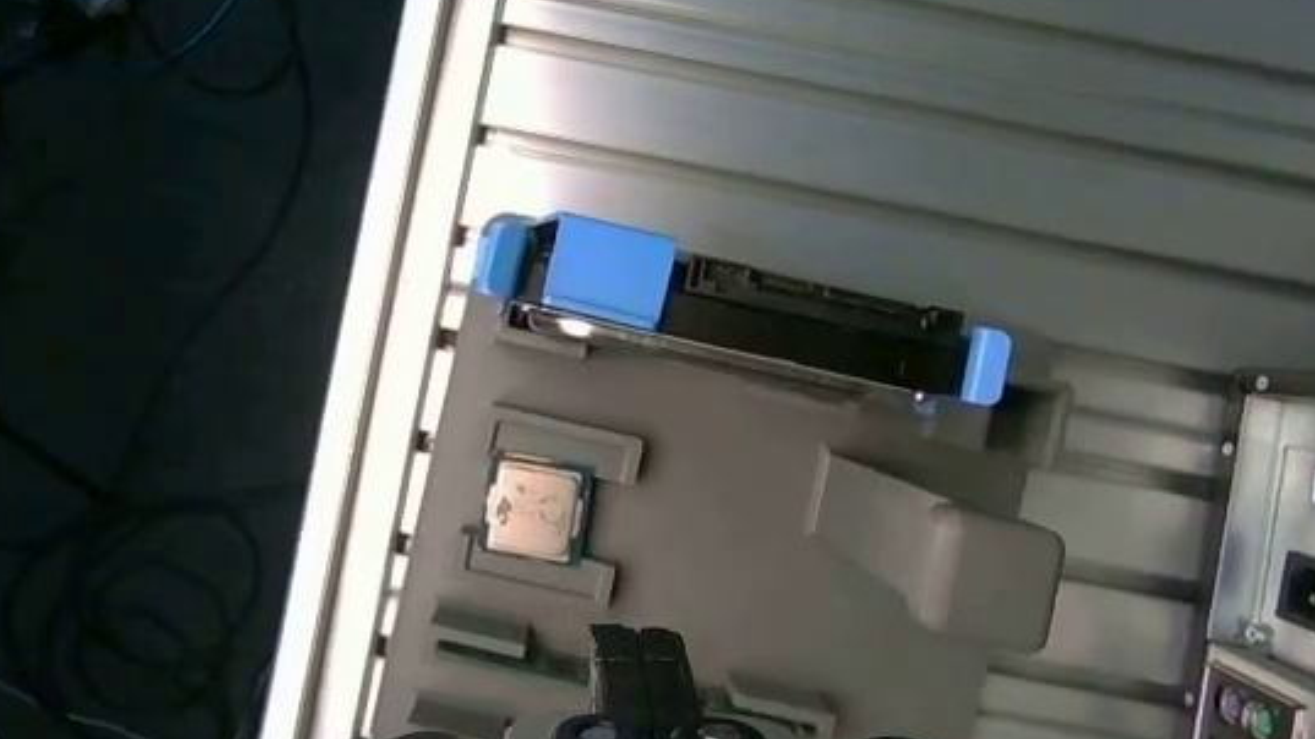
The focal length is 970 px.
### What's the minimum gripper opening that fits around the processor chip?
0.035 m

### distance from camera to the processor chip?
0.350 m

